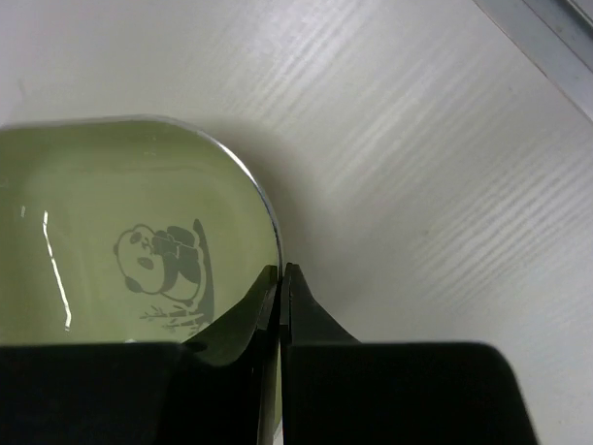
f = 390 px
1. Range to pixel [59, 200]? Give it in centimetres.
I'd say 17.7cm.
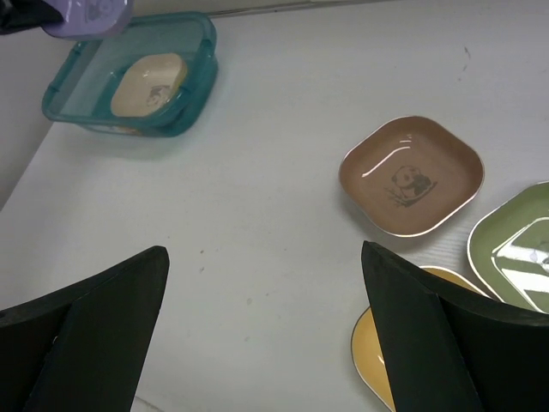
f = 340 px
2. Range to pixel [351, 114]? Give it in centimetres.
I'd say 50.1cm.
